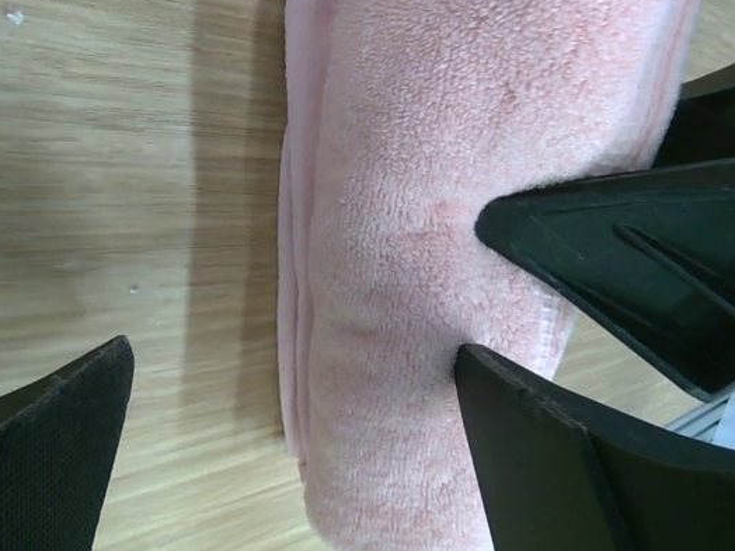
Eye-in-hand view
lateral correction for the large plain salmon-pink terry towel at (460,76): Right.
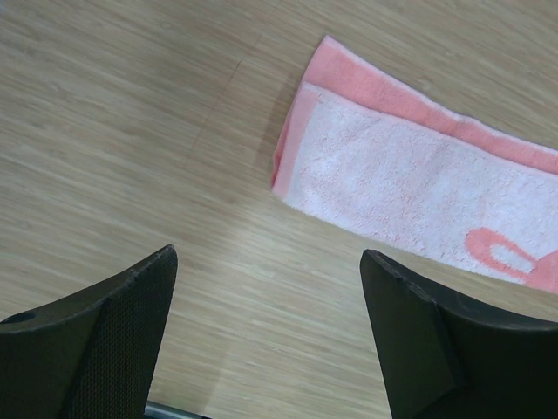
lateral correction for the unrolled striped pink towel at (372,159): Right.
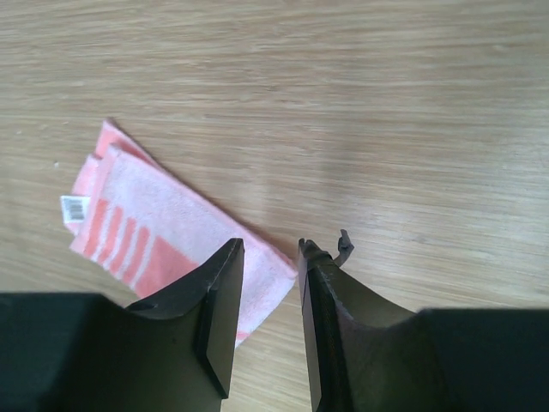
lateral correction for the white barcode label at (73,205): Left.
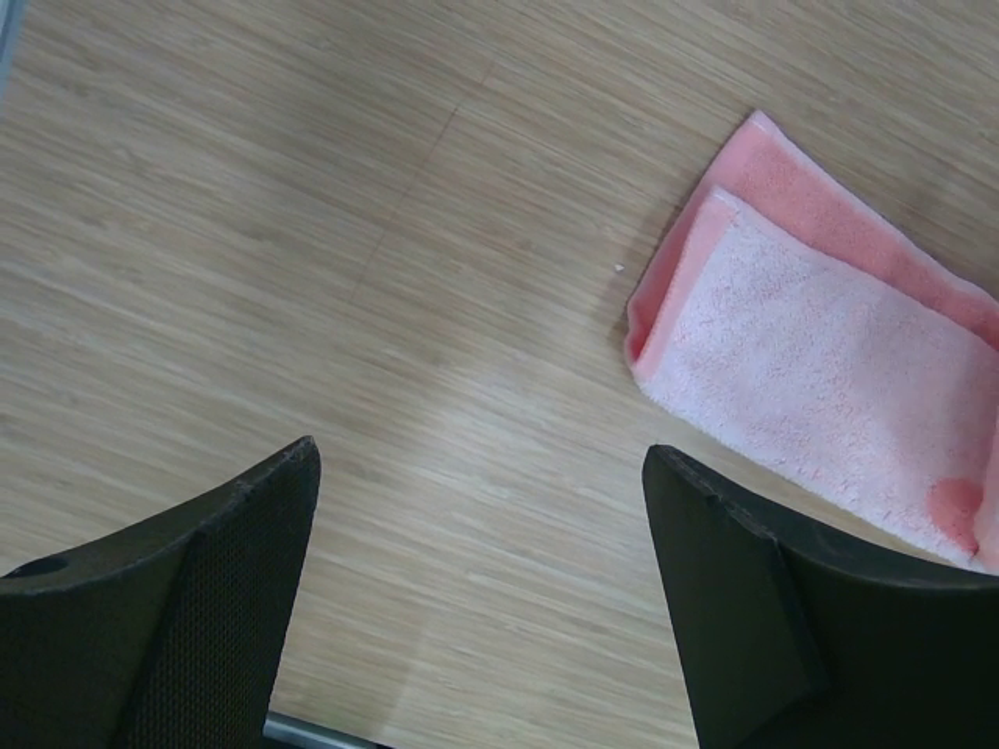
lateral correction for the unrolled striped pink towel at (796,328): Right.
